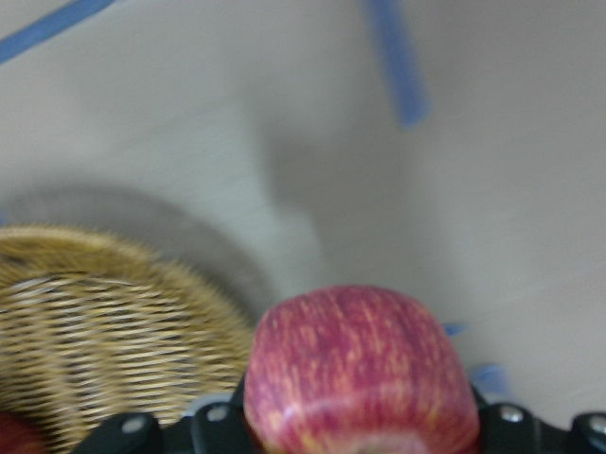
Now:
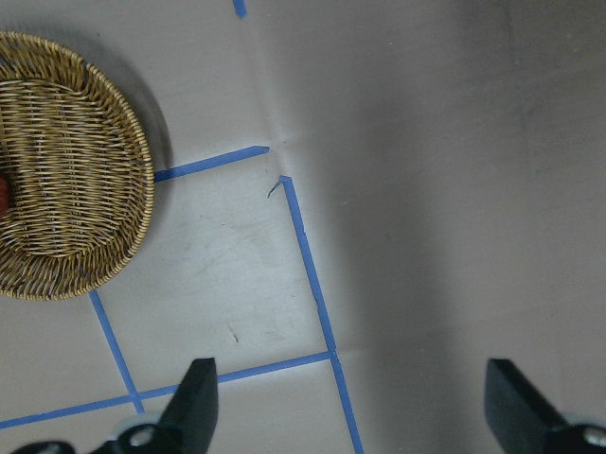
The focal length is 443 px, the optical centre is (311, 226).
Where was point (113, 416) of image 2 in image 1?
out of view
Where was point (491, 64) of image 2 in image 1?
out of view
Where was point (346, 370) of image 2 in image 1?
out of view
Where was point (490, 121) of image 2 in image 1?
out of view
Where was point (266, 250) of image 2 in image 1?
hidden
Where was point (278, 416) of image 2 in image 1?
out of view
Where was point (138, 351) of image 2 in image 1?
out of view
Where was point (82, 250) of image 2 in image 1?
out of view
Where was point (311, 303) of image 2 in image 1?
out of view
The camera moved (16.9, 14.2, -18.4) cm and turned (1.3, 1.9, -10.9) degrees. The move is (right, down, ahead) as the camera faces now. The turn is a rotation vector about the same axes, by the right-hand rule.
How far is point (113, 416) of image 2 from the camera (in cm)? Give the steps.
Same point in image 1: out of view, so can't triangulate
Depth by eye ≈ 53.1 cm
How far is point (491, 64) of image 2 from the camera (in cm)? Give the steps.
Same point in image 1: out of view, so can't triangulate
Depth by eye ≈ 41.5 cm
